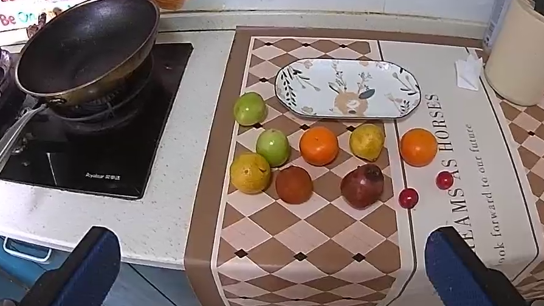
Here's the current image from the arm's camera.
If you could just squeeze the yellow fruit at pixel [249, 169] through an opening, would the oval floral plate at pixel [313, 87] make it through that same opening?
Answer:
no
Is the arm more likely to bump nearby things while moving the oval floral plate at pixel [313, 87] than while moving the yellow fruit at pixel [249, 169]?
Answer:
yes
